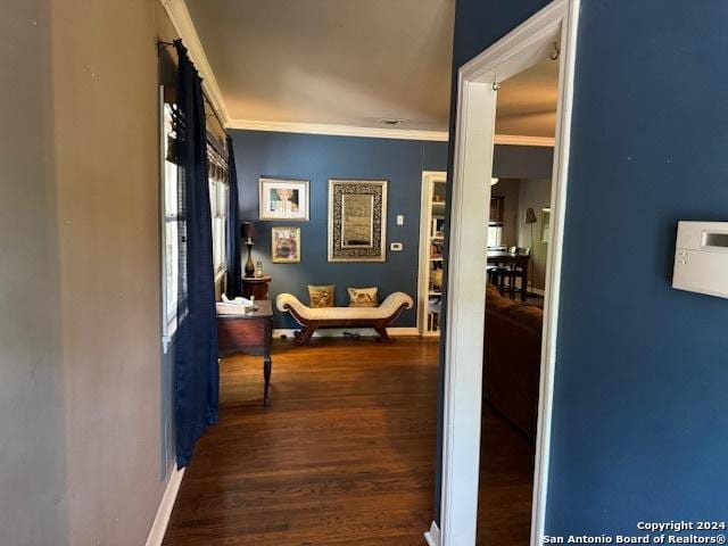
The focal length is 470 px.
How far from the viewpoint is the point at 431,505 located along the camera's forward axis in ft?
8.02

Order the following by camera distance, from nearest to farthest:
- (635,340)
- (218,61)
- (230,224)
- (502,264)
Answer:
(635,340), (218,61), (230,224), (502,264)

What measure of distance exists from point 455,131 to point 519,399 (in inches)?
81.9

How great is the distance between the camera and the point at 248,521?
228 centimetres

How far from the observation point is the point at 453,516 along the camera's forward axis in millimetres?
2023

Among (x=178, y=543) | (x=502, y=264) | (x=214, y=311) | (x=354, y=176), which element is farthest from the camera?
(x=502, y=264)

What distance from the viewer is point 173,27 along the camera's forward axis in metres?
2.41

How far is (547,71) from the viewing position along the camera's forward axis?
324 centimetres

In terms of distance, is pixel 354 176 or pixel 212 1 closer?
pixel 212 1

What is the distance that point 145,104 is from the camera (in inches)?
73.7

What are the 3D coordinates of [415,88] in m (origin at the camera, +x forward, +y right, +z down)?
(3.81, 0.42, -1.51)

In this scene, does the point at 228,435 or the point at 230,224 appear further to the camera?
the point at 230,224

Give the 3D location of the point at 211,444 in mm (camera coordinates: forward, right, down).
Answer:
(3055, -1003, 1122)

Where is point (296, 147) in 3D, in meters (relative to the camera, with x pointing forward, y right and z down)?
(5.60, -0.81, -1.51)

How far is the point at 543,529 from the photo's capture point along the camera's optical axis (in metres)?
1.31

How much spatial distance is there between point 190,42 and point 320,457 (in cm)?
264

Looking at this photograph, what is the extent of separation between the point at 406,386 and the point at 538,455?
293 centimetres

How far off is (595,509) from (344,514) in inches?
60.2

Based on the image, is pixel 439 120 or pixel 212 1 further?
pixel 439 120

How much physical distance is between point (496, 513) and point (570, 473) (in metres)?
1.39

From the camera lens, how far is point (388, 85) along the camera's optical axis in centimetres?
376

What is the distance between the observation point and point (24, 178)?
3.03 feet

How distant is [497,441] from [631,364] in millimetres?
2356
